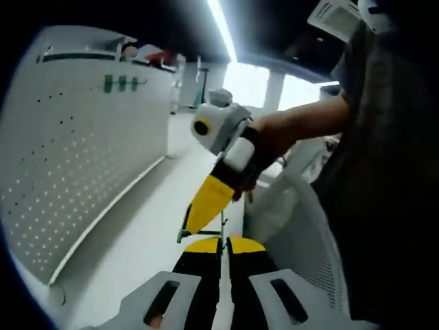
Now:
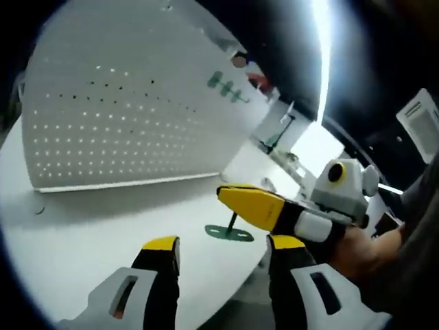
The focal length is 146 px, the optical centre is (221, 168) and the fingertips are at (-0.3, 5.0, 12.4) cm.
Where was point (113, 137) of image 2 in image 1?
[62, 188]
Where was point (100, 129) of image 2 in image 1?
[49, 190]
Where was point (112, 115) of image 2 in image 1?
[50, 172]
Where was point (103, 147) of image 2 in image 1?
[61, 202]
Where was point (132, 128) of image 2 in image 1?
[70, 170]
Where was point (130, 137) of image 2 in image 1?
[74, 178]
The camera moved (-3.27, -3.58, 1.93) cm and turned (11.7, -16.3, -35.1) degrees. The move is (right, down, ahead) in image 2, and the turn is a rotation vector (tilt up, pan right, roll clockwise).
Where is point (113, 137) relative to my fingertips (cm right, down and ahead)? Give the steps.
Same point in image 1: (62, 188)
Lens distortion: too large to triangulate
Depth by eye ≈ 21.3 cm
Right of the camera ≈ -20.1 cm
Down from the camera ≈ -5.6 cm
From the fingertips = (right, down, depth) - fingertips = (-20.1, -5.6, 21.3) - (-0.3, 5.0, 12.4) = (-19.8, -10.6, 8.9) cm
If I closed now, would that point be between the fingertips? no
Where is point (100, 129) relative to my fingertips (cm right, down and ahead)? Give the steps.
Same point in image 1: (49, 190)
Lens distortion: too large to triangulate
Depth by eye ≈ 18.2 cm
Right of the camera ≈ -21.1 cm
Down from the camera ≈ -6.7 cm
From the fingertips = (right, down, depth) - fingertips = (-21.1, -6.7, 18.2) - (-0.3, 5.0, 12.4) = (-20.8, -11.7, 5.8) cm
If I closed now, would that point be between the fingertips? no
